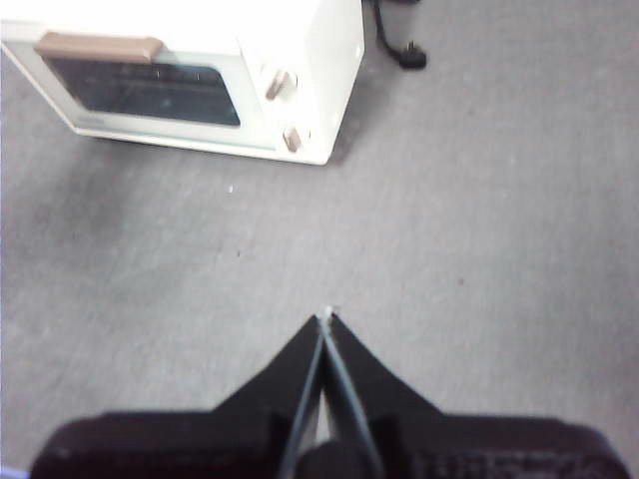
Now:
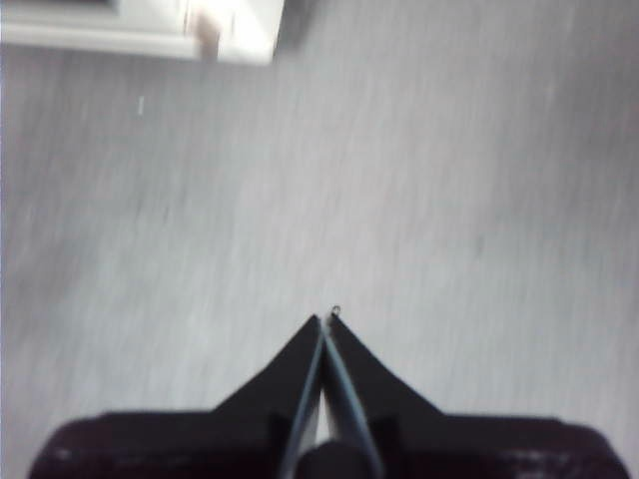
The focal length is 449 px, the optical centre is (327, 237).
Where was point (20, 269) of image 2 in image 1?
[118, 288]
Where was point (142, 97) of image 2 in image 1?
[232, 183]
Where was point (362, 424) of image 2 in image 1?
on the gripper
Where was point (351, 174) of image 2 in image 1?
[373, 236]
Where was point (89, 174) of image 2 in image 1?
[186, 227]
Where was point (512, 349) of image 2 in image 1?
[486, 356]
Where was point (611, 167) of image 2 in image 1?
[546, 240]
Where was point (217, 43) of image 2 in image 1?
[298, 145]
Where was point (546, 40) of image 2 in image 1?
[499, 168]
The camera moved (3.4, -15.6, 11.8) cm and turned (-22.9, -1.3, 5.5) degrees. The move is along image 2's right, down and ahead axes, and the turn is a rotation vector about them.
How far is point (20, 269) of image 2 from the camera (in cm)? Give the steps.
In image 1: (118, 288)
Lens distortion: small
With the camera's turn undone = (118, 288) rotated by (22.9, 1.3, -5.5) degrees = (122, 126)
Shift in y = 126 - 269 = -143 px
Pixels from centre = 126 - 237 = -111 px
Depth = (focal length · move down - pixels from centre · move ahead) / shift = (449 · (-15.6) - (-111) · 11.8) / (-143) = (-7004.4 - (-1309.8)) / (-143) = -5694.6 / (-143) = 39.8 cm
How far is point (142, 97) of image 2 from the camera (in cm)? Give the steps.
In image 1: (232, 183)
Lens distortion: small
With the camera's turn undone = (232, 183) rotated by (22.9, 1.3, -5.5) degrees = (216, -8)
Shift in y = -8 - 97 = -105 px
Pixels from centre = -8 - 237 = -245 px
Depth = (focal length · move down - pixels from centre · move ahead) / shift = (449 · (-15.6) - (-245) · 11.8) / (-105) = (-7004.4 - (-2891)) / (-105) = -4113.4 / (-105) = 39.2 cm
